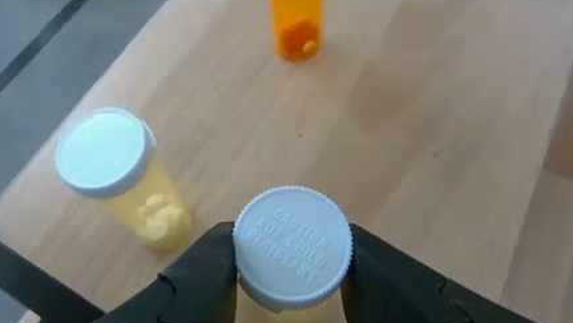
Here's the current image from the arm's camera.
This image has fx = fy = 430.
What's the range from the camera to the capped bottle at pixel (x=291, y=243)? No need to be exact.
9 centimeters
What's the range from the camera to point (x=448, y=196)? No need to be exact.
17 centimeters
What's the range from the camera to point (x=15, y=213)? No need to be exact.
17 centimeters
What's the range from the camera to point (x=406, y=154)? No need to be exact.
18 centimeters
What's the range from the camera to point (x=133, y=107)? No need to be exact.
20 centimeters
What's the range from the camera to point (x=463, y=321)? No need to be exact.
6 centimeters
